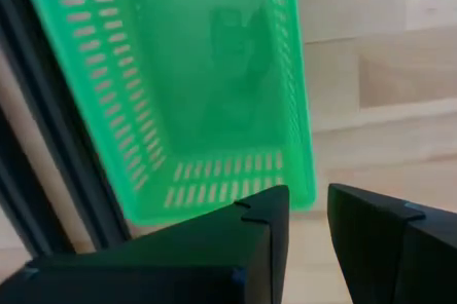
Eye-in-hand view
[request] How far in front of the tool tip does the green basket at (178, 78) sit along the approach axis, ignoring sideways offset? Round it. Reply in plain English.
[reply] Counting only the direction the gripper points, the green basket at (178, 78) is ahead of the jaw tips by 5 inches.
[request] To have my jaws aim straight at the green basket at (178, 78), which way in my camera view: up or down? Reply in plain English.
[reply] In the wrist camera frame, the gripper points at the green basket at (178, 78) by going up.
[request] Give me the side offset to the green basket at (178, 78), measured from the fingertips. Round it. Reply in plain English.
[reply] Compared with the fingertips, the green basket at (178, 78) sits off to the side by 3 inches to the left.
